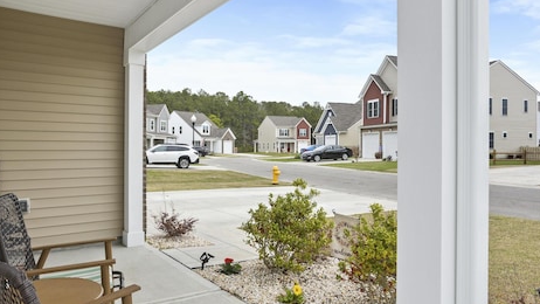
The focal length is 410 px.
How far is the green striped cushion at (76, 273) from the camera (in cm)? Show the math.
Opposite edges: (40, 275), (101, 280)
Physical size ~ 36.8 cm
Apparent size = sqrt((101 - 40)**2 + (280 - 275)**2) = 61 px
Distance = focal length * physical size / apparent size = 410 * 36.8 / 61 = 247.3 cm
